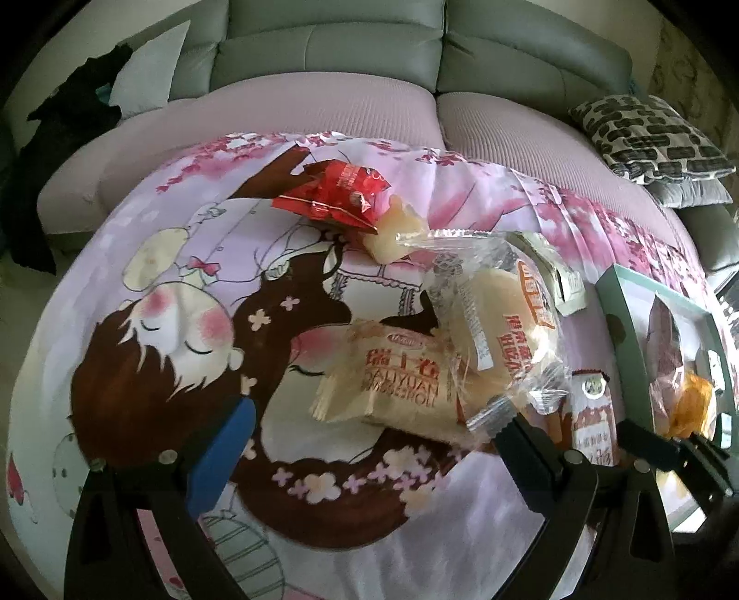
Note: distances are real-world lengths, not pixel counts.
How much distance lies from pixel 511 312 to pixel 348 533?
124mm

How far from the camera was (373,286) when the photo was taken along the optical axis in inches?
7.21

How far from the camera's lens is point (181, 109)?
0.460 m

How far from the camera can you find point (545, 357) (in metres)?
0.100

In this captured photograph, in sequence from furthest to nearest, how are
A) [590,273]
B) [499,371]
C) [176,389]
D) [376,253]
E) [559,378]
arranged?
1. [590,273]
2. [376,253]
3. [176,389]
4. [559,378]
5. [499,371]

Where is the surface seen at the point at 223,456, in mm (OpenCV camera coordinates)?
(-49, 47, 79)

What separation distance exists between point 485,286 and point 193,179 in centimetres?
30.1

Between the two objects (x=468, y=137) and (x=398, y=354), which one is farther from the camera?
(x=468, y=137)

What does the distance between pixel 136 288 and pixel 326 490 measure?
0.630 ft

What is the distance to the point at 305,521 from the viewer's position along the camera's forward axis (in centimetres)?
10.9

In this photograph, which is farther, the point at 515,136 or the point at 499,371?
the point at 515,136

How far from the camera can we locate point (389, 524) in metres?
0.111

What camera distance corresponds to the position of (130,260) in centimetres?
17.3

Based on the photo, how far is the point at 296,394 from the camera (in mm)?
144

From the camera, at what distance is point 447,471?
0.127m

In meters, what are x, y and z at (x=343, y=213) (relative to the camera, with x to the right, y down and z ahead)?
(-0.015, -0.065, 0.167)

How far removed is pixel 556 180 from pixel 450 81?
597mm

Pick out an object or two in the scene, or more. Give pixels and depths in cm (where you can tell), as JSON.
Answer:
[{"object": "cream Swiss-roll packet", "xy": [393, 383], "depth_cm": 11.2}, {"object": "clear bun packet", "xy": [504, 323]}]
